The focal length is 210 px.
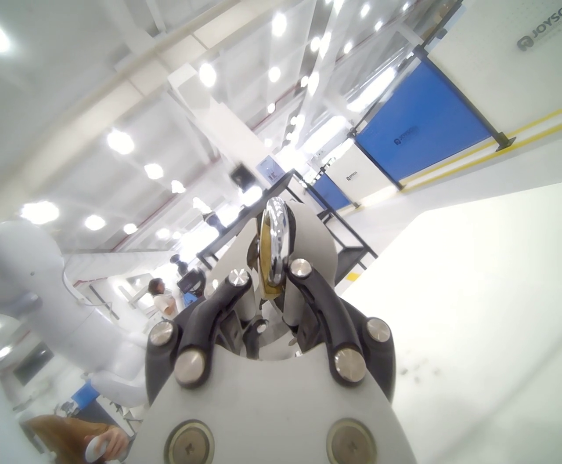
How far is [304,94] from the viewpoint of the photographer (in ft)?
13.923

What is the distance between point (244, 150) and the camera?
2.410 metres

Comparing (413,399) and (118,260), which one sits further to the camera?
(118,260)

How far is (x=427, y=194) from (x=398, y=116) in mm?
955

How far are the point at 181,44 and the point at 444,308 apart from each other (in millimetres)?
2676

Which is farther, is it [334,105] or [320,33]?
[334,105]

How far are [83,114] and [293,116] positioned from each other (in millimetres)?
3842

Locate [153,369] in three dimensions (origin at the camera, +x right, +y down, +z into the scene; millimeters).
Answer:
(-39, 46, 65)

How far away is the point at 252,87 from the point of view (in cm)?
319.0

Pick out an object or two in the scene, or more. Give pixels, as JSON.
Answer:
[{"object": "chrome shackle", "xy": [275, 240]}]

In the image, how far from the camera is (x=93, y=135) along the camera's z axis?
177.4 cm

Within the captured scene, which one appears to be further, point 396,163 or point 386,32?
point 386,32

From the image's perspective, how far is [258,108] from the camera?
3699mm

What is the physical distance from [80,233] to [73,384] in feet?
7.565

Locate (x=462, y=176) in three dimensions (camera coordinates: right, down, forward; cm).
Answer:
(177.0, -45.0, 190.7)

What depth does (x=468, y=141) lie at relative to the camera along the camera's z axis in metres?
1.962

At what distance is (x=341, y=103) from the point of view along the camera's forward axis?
4.447 meters

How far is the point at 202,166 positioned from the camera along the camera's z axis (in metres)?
4.070
